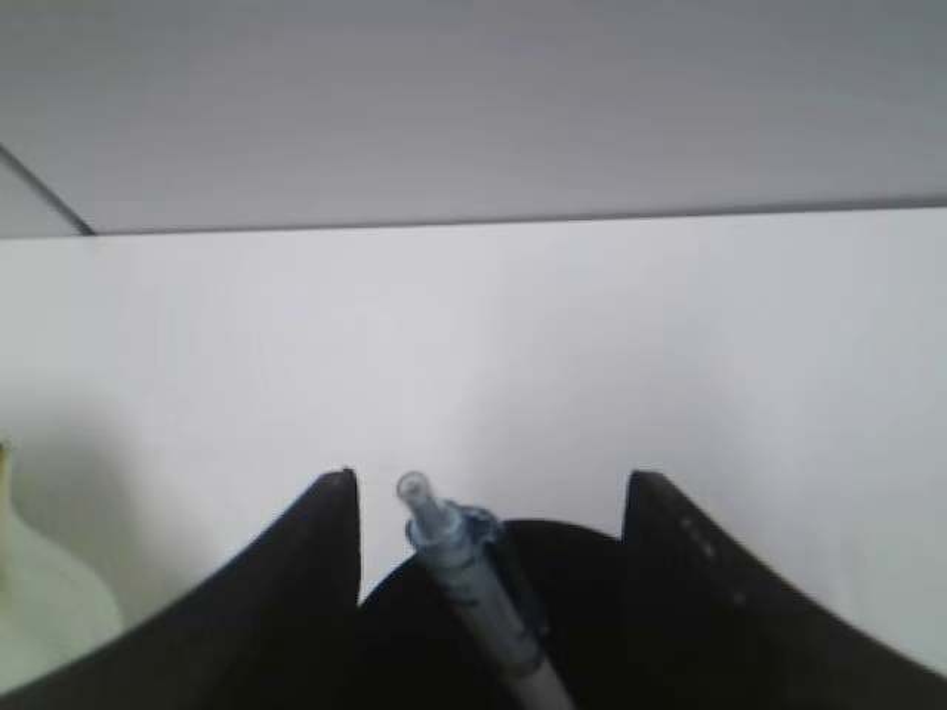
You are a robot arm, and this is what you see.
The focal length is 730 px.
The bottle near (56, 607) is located 14.4 cm from the end effector's fingertips.
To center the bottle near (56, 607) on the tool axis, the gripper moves 11.5 cm to the left and 6.5 cm down.
